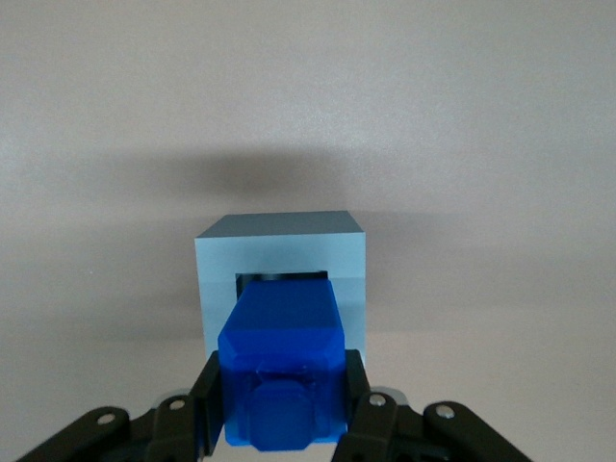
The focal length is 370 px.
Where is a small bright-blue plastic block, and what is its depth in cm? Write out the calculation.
Position in the image: (281, 339)
Edge pixels: (221, 368), (344, 362)
Size in pixels = sqrt((344 - 221)**2 + (368 - 362)**2) = 123 px
Actual size ~ 4.3 cm
Depth = focal length * actual size / size in pixels = 370 * 4.3 / 123 = 12.9 cm
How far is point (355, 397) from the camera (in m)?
0.11
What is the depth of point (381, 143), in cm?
26.5
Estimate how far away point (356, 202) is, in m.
0.27
